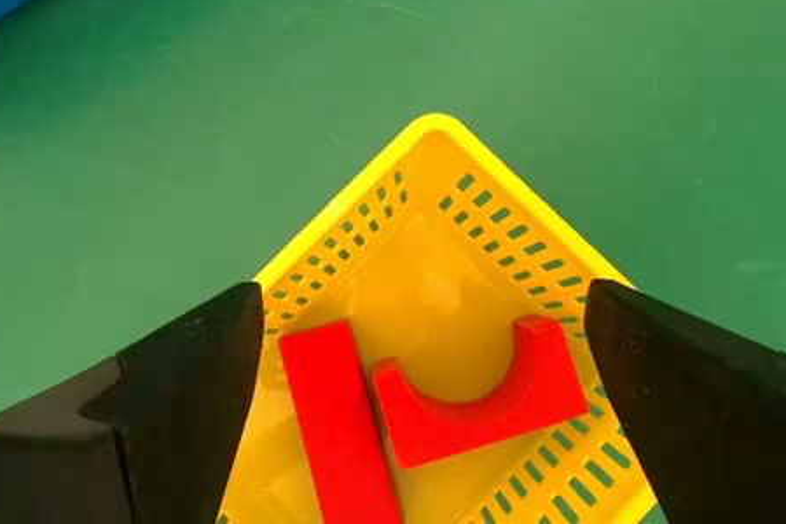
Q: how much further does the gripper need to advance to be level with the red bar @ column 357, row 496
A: 4.5 cm
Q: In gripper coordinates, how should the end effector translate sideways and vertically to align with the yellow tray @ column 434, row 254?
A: right: 1.2 cm and down: 2.7 cm
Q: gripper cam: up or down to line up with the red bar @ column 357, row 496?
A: down
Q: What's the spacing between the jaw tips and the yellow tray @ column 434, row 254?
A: 9.5 cm
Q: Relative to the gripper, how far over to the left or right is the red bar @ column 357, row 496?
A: left: 1.5 cm
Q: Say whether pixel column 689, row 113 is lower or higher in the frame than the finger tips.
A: higher
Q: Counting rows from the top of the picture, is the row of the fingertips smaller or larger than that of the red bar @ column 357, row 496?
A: smaller
